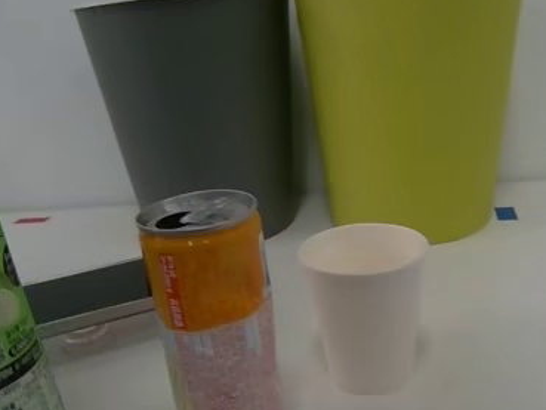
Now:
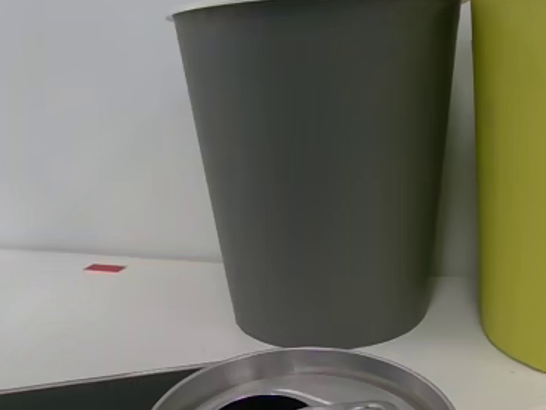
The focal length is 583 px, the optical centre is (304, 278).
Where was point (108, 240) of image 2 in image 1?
[29, 197]
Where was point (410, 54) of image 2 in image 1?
[253, 30]
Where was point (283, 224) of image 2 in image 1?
[178, 160]
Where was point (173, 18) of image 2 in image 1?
[75, 12]
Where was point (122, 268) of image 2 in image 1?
[47, 219]
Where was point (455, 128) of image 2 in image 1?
[301, 78]
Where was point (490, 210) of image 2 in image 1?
[323, 136]
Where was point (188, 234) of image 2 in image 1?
[100, 184]
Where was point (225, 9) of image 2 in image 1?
[116, 6]
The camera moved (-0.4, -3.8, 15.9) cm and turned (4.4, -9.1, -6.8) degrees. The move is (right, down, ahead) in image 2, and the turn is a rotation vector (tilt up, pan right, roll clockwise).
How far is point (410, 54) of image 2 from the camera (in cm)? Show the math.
Same point in image 1: (253, 30)
Lens distortion: small
Without the rotation = (253, 30) rotated by (-4.4, 9.1, 6.8) degrees = (372, 82)
Shift in x = 372 - 410 = -38 px
Pixels from centre = 372 - 304 = 68 px
Depth = (focal length · move right - pixels from centre · move ahead) / shift = (583 · (-0.4) - 68 · 15.9) / (-38) = (-233.2 - 1081.2) / (-38) = -1314.4 / (-38) = 34.6 cm
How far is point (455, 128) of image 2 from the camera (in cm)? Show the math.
Same point in image 1: (301, 78)
Lens distortion: small
Without the rotation = (301, 78) rotated by (-4.4, 9.1, 6.8) degrees = (414, 131)
Shift in x = 414 - 455 = -41 px
Pixels from centre = 414 - 304 = 110 px
Depth = (focal length · move right - pixels from centre · move ahead) / shift = (583 · (-0.4) - 110 · 15.9) / (-41) = (-233.2 - 1749) / (-41) = -1982.2 / (-41) = 48.3 cm
